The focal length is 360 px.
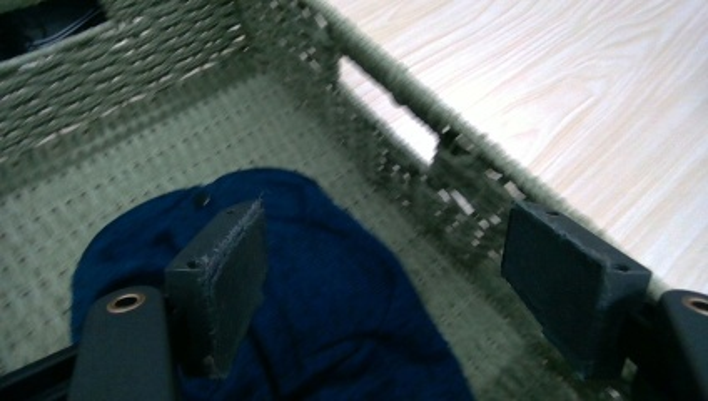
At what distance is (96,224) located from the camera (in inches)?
9.88

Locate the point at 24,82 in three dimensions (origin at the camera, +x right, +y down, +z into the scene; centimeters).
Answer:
(-22.6, -8.1, 24.7)

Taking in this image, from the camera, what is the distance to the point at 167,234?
218 millimetres

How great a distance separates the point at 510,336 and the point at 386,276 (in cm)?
8.8

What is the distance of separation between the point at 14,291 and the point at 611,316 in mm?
314

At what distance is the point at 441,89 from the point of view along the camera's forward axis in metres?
0.321

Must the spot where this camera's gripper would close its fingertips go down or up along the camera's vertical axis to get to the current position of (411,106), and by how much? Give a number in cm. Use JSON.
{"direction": "up", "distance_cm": 4.9}

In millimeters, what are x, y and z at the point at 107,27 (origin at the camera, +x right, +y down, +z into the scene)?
(-173, -122, 252)

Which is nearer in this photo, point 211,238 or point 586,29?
point 211,238

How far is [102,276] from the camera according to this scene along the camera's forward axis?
210 millimetres

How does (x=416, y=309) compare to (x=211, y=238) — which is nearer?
(x=211, y=238)

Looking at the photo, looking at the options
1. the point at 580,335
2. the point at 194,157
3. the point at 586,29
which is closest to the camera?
the point at 580,335

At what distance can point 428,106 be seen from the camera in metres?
0.155

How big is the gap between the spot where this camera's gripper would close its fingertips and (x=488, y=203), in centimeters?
7.1

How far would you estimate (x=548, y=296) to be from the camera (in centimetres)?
8.4

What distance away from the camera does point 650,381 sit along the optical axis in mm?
64

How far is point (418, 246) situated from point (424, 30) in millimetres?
232

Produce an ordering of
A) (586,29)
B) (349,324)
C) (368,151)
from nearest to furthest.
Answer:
(349,324) → (368,151) → (586,29)

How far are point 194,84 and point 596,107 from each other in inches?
13.71

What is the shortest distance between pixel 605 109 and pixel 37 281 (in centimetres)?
45.0

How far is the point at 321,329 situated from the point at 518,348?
0.396 ft

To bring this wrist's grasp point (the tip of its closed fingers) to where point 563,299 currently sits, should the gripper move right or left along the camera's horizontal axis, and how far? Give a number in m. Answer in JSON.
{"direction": "right", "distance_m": 0.036}

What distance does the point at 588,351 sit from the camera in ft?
0.236

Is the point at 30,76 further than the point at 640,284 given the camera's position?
Yes

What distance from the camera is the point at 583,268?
0.238ft

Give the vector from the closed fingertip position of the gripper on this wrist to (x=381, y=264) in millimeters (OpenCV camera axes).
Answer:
(6, 28, 88)

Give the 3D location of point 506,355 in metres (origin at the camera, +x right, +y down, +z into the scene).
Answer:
(0.090, 0.091, 0.213)
